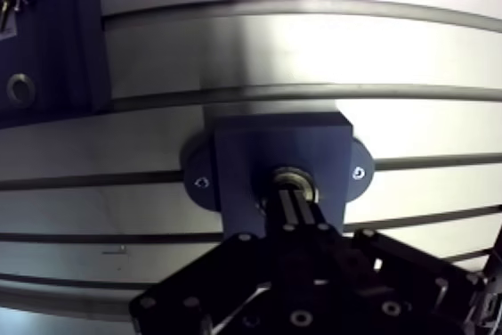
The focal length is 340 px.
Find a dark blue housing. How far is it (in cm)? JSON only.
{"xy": [241, 151], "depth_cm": 17.9}
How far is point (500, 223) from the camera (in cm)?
23.4
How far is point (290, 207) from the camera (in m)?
0.156
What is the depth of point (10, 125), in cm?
19.1
